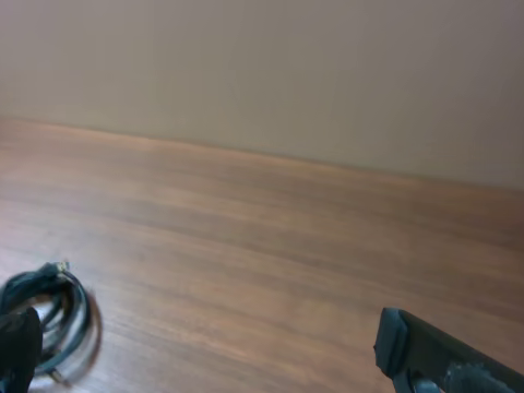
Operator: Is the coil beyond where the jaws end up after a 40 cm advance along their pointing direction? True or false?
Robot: false
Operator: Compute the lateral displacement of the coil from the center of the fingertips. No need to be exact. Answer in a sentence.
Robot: The left/right displacement of the coil relative to the tool tip is 20 cm left.
